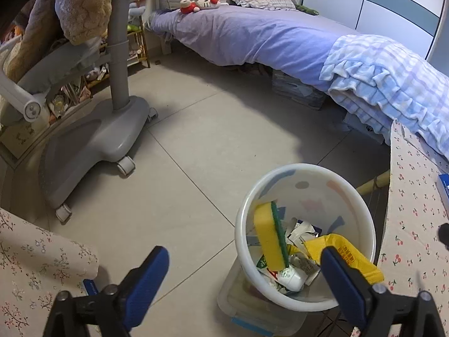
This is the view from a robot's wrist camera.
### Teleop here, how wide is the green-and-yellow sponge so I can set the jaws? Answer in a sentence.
The green-and-yellow sponge is roughly 1.3 in across.

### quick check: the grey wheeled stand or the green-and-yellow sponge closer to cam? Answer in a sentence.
Of the grey wheeled stand and the green-and-yellow sponge, the camera is closer to the green-and-yellow sponge.

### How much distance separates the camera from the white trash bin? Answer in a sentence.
The camera is separated from the white trash bin by 11.6 in.

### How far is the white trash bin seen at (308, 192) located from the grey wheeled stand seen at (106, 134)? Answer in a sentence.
The 3D distance between the white trash bin seen at (308, 192) and the grey wheeled stand seen at (106, 134) comes to 26.7 in.

